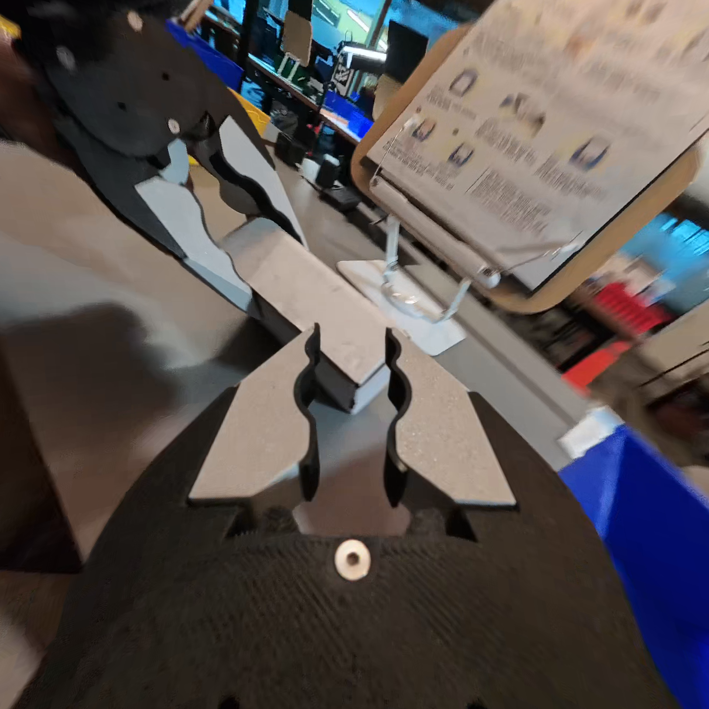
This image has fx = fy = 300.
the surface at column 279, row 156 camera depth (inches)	30.2
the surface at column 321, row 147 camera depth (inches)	90.6
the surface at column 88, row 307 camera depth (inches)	9.2
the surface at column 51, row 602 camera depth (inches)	7.5
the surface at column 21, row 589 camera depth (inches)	7.5
